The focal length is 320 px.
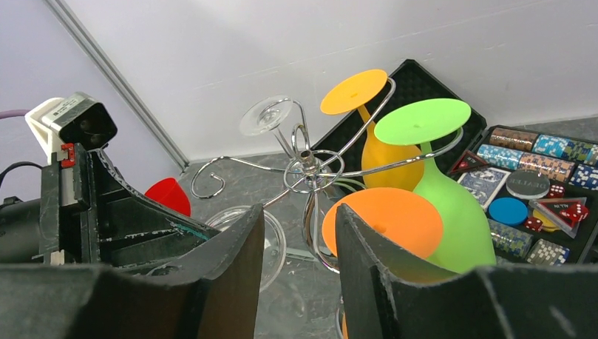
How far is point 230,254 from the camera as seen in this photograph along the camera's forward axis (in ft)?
0.284

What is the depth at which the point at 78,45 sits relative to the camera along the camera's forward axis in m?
0.858

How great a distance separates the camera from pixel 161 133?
1.053m

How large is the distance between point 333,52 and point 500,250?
19.86 inches

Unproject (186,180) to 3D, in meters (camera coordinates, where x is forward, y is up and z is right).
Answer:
(1.016, -0.037, -0.355)

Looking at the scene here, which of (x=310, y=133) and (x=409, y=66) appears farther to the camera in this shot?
(x=310, y=133)

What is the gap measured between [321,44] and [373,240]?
676mm

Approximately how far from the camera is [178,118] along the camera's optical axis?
0.998 metres

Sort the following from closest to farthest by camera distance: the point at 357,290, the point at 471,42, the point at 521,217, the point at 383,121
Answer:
the point at 357,290 → the point at 383,121 → the point at 521,217 → the point at 471,42

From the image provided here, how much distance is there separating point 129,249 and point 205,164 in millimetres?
836

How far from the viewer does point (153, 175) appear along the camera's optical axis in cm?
104.2

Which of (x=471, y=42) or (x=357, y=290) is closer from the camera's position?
(x=357, y=290)

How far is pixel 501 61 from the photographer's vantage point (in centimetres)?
61.6

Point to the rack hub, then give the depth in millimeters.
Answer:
[309, 162], 276 millimeters

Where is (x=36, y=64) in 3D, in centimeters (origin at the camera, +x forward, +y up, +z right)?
(77.3, 25.3, -63.1)

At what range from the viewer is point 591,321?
0.030m

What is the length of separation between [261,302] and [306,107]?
1.569 feet

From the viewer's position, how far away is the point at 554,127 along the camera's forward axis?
628mm
